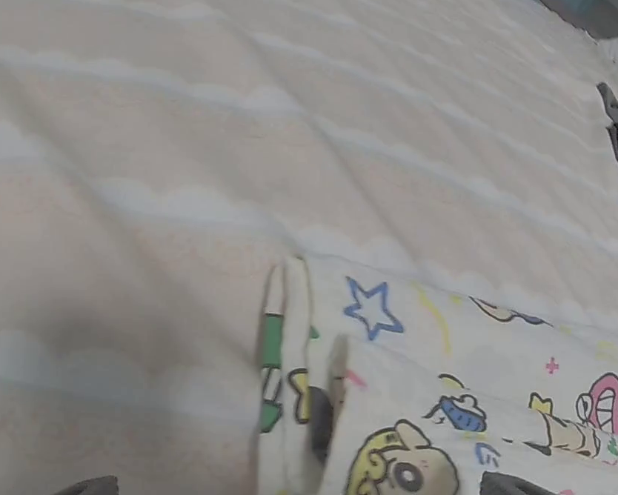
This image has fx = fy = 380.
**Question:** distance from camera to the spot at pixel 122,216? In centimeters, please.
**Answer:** roughly 13.1cm

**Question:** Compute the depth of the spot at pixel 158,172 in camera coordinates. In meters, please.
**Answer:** roughly 0.147m

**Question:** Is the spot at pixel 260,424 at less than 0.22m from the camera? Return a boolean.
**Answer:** true

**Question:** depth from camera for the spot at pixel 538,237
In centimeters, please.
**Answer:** roughly 23.5cm

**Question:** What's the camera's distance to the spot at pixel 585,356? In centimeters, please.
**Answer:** roughly 16.9cm

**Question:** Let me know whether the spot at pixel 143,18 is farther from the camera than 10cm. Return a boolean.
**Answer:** true

